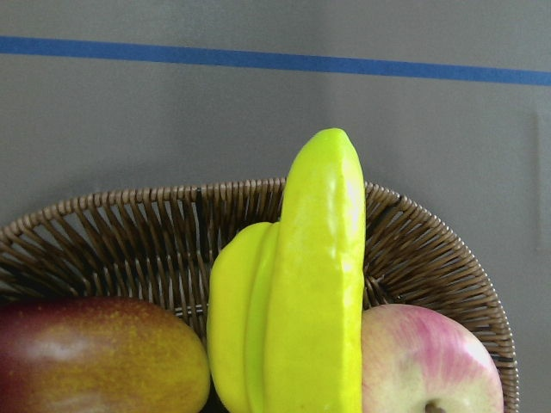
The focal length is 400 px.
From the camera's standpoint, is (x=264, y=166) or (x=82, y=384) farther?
(x=264, y=166)

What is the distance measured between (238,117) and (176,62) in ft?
0.166

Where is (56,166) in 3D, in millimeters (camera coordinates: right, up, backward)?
(-127, 22, -230)

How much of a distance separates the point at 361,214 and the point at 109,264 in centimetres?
14.4

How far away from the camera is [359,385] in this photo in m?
0.154

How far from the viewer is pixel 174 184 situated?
240mm

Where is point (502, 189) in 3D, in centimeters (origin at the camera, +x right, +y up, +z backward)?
(15.8, 1.1, -27.6)

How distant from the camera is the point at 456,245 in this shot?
0.219m

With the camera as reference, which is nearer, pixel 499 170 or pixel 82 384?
pixel 82 384

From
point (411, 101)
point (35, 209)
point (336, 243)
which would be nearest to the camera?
point (336, 243)

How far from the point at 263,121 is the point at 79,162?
11.2 centimetres

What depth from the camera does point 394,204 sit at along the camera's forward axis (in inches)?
8.55

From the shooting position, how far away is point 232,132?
0.247m

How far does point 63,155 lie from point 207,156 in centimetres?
8.3

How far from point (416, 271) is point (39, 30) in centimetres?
26.5

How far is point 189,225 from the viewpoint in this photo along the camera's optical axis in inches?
8.71

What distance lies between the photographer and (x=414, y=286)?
242mm

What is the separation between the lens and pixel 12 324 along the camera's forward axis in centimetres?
16.7

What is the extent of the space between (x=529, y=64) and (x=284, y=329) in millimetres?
267

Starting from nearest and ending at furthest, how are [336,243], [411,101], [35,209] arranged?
[336,243]
[35,209]
[411,101]

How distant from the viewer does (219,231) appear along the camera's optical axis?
9.08 inches

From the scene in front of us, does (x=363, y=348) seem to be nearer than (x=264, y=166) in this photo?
Yes

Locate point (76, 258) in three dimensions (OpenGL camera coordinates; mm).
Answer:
(-108, -29, -215)
